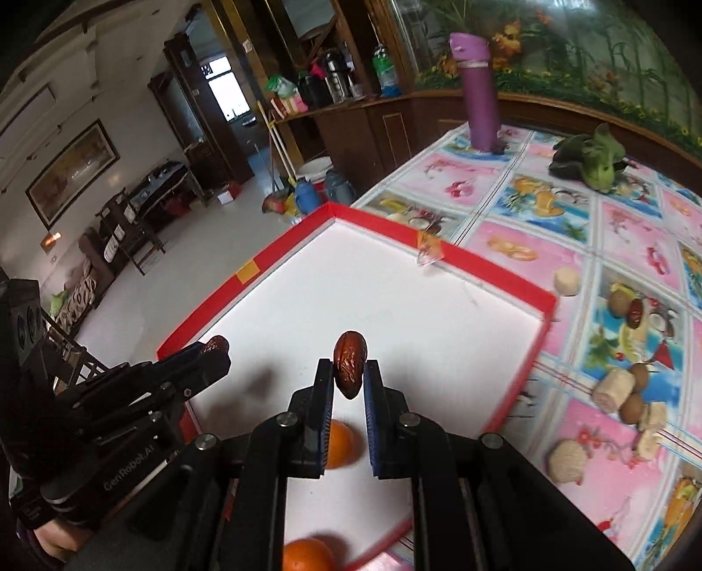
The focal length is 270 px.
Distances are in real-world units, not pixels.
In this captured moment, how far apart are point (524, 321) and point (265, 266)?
24.9 cm

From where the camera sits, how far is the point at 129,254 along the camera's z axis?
2.55m

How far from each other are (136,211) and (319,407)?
3.44 meters

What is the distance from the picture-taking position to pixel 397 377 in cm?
17.5

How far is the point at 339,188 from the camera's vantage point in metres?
1.52

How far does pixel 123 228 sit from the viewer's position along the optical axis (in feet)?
7.31

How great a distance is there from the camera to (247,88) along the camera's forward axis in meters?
1.54

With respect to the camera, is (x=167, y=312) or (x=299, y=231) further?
(x=167, y=312)

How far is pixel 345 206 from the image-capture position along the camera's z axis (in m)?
0.28

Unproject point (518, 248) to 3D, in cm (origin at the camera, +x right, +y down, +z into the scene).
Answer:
(16.4, -4.7, 22.1)

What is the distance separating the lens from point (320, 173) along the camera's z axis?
63.61 inches

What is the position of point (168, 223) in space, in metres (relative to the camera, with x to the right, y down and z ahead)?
(-2.676, -1.108, 3.293)

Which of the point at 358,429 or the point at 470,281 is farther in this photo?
the point at 470,281

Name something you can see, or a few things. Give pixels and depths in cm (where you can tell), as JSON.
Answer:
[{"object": "framed painting", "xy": [73, 169]}, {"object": "red-rimmed tray", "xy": [505, 268]}, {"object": "table", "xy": [549, 211], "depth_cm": 24.0}]

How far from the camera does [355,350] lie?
0.383ft

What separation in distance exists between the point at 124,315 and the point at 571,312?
121.38 inches

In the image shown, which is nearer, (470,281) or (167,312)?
(470,281)

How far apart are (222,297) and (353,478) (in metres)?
0.21
